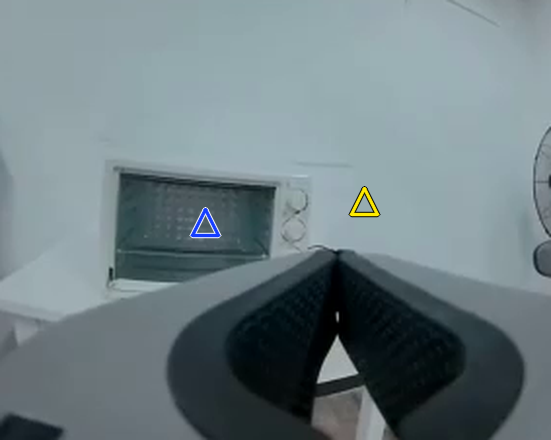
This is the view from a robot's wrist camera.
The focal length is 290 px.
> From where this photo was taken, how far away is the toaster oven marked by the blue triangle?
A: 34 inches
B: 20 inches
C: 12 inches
A: 34 inches
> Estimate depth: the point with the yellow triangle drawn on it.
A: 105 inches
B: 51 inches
B: 51 inches
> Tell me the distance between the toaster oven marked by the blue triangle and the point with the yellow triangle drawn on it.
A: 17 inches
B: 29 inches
B: 29 inches
